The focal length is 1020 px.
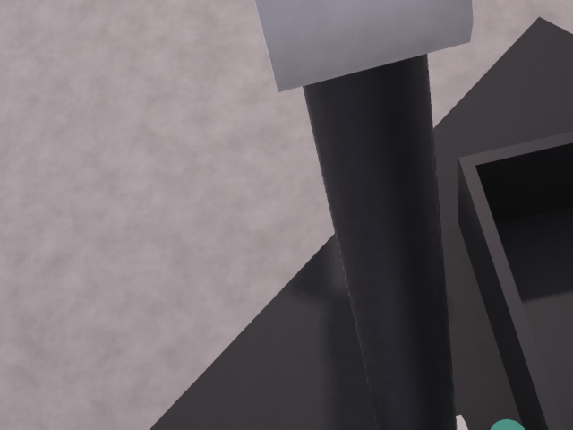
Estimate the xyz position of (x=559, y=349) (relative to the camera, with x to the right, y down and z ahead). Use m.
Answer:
(0.251, 0.124, 0.950)

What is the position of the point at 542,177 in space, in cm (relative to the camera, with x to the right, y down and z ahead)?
(23.9, -3.5, 96.4)

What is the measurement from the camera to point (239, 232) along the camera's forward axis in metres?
1.915

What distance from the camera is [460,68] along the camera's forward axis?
2.031m

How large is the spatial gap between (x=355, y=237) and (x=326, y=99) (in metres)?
0.103

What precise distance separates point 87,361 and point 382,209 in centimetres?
141.2

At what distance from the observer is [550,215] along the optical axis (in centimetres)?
102.0

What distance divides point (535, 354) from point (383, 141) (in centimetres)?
42.8

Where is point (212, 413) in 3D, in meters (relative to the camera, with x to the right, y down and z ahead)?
(-0.070, 0.188, 0.969)

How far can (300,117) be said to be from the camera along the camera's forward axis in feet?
6.651

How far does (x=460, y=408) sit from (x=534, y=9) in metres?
1.329

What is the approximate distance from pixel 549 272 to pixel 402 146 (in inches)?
22.33

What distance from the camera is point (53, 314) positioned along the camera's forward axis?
1882 mm

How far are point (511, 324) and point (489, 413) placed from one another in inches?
4.65

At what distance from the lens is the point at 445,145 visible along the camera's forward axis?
3.551ft

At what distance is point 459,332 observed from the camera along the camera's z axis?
0.975m

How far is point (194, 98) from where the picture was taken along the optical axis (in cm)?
209.1

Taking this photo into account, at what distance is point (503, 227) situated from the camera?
3.350 ft
